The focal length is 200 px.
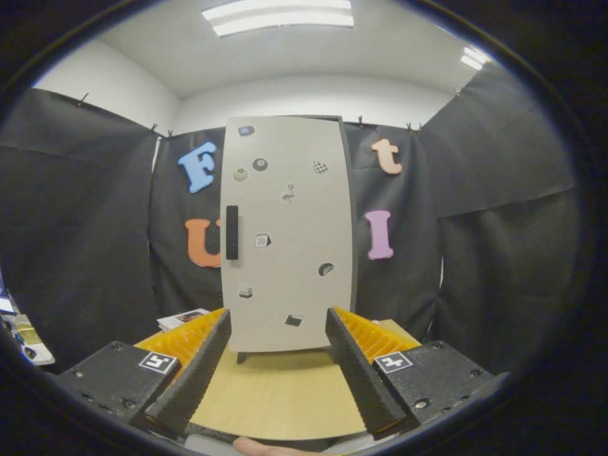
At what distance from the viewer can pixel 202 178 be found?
105.9cm

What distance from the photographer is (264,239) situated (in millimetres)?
475

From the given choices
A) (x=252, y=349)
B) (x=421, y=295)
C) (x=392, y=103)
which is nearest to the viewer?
(x=252, y=349)

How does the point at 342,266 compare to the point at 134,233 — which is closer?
the point at 342,266

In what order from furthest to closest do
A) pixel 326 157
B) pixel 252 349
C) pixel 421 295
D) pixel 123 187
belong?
1. pixel 421 295
2. pixel 123 187
3. pixel 326 157
4. pixel 252 349

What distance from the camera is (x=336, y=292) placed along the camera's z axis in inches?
20.01

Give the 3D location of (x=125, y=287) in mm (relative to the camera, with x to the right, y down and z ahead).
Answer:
(-992, 395, 765)

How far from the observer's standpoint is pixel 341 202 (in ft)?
1.745

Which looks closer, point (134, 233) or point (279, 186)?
point (279, 186)

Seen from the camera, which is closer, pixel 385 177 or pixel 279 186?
pixel 279 186

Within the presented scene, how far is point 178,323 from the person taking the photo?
0.651 meters

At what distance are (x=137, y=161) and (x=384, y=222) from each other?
59.46 inches

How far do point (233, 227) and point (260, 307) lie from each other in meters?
0.233

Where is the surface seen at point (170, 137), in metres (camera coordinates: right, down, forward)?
(-0.909, -0.752, 1.075)

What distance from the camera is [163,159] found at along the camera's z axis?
41.52 inches

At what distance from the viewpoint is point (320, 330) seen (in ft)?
1.581

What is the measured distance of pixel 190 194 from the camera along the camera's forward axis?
106.8 cm

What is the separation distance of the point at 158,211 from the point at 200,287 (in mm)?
599

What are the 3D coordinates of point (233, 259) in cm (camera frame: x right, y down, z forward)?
(-16.1, 8.3, 44.5)

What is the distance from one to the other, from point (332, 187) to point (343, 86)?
180.6cm

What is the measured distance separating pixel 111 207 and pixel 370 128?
1631 mm

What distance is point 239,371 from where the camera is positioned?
0.504m

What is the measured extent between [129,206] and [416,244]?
1.680 metres
